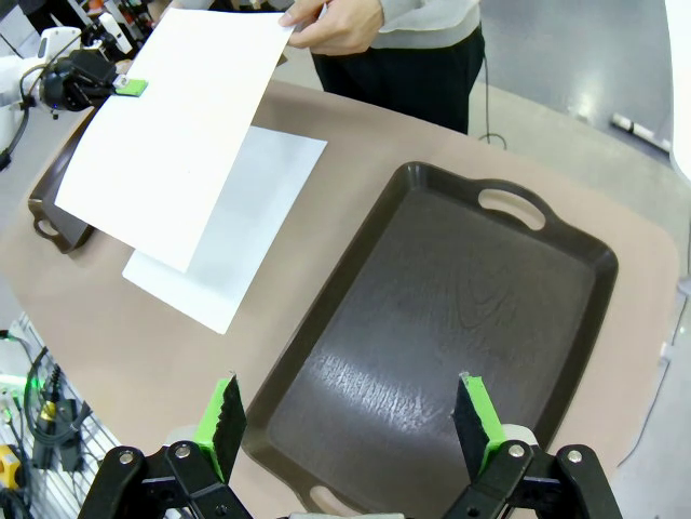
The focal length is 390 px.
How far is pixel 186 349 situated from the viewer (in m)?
0.459

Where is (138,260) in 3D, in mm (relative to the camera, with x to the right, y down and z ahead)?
(-314, -18, 525)

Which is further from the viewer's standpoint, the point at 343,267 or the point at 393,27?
the point at 393,27

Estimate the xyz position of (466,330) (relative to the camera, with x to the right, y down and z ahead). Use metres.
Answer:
(0.126, 0.062, 0.397)

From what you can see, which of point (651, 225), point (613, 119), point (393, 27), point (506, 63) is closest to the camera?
point (651, 225)

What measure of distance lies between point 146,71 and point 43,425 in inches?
28.20

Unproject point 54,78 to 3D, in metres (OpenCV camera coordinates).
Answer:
(-0.374, -0.246, 0.346)

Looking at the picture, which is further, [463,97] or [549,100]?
[549,100]

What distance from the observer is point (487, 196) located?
44.1 cm

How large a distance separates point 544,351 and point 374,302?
0.643ft

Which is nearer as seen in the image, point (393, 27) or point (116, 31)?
point (116, 31)

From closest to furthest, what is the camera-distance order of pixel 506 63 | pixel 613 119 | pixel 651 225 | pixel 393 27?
pixel 651 225 < pixel 393 27 < pixel 613 119 < pixel 506 63

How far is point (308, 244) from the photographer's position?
1.562ft

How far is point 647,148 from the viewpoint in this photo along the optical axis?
4.586 ft

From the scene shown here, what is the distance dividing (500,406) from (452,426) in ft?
0.175

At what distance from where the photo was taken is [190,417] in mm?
426

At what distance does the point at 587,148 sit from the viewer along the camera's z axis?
1454 mm

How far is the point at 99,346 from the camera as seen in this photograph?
0.488 meters

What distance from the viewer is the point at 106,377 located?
46.8cm

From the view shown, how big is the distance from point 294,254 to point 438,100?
484 mm

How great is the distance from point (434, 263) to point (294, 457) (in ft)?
0.869

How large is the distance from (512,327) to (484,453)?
314 millimetres

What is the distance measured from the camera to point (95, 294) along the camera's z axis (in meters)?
0.523
